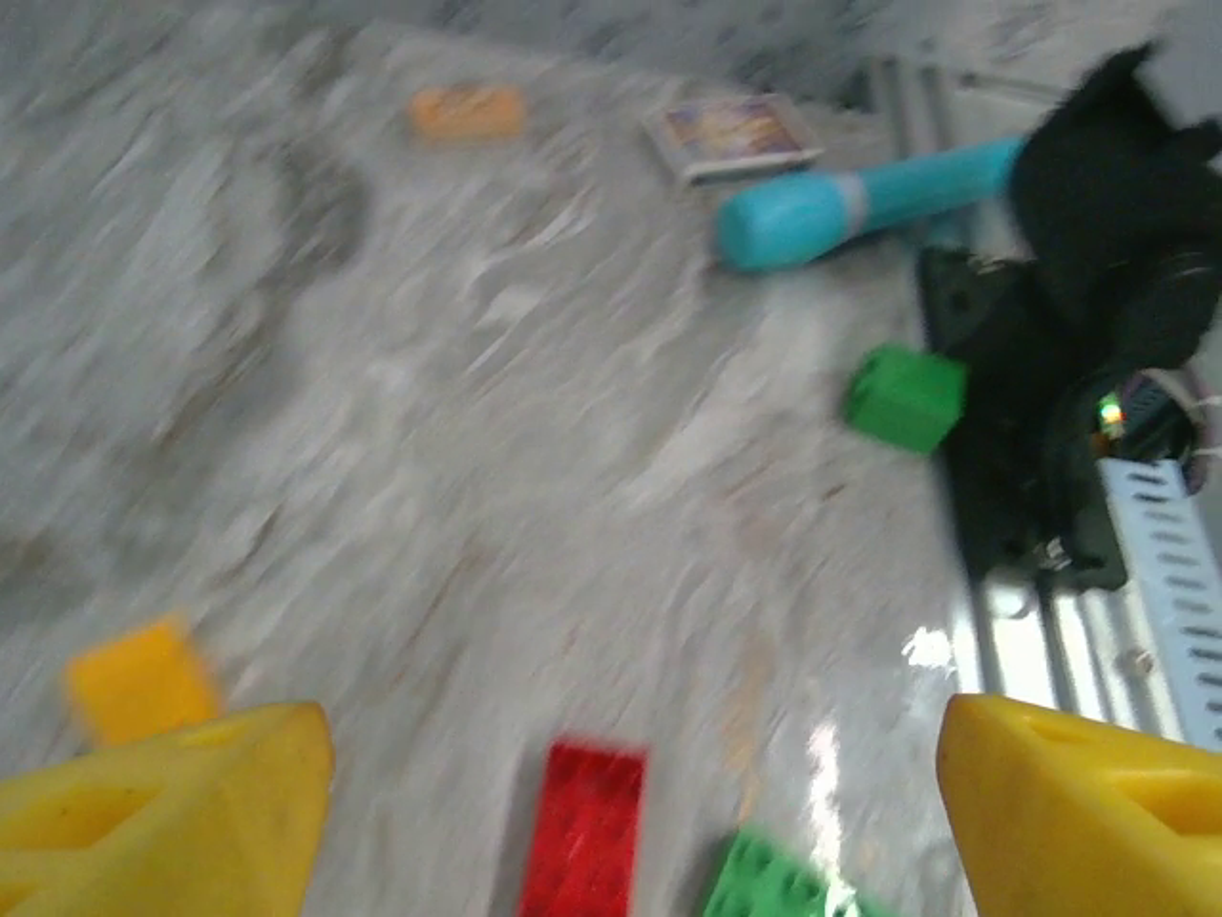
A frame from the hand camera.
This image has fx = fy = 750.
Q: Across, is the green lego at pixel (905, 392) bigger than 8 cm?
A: Nope
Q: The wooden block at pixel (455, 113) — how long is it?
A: 6.4 cm
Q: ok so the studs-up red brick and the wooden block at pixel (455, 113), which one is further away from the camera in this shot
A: The wooden block
